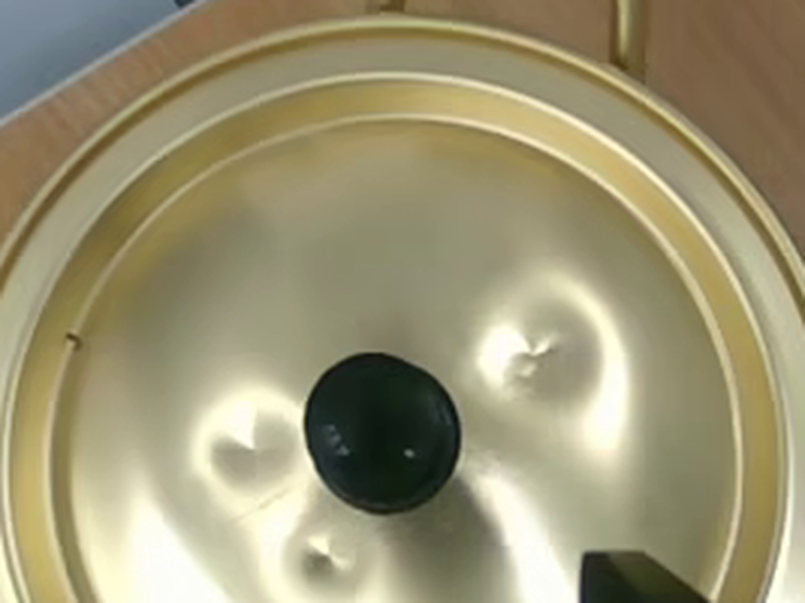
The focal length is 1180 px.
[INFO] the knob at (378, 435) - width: 2.6 cm
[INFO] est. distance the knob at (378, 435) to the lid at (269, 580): 4.6 cm
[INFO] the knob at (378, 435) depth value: 19.3 cm
